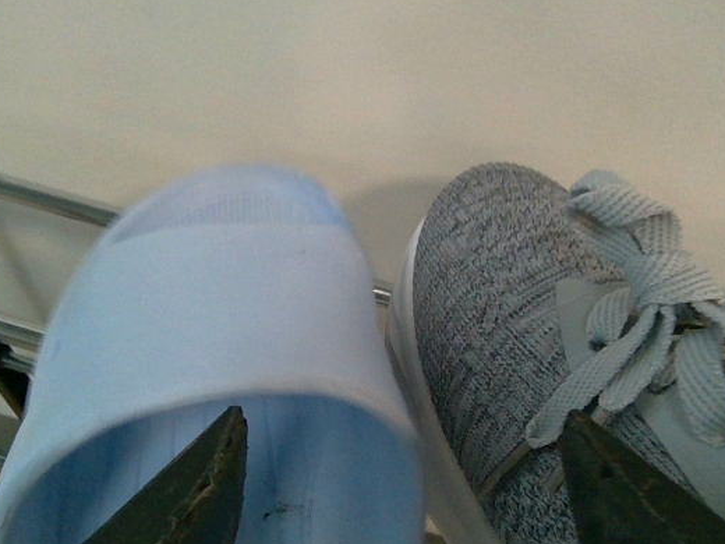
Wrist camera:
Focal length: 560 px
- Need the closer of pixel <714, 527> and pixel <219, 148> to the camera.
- pixel <714, 527>
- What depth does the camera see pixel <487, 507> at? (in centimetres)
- 12 centimeters
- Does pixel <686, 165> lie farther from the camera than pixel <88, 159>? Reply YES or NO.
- NO
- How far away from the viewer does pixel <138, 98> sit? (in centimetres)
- 25 centimeters
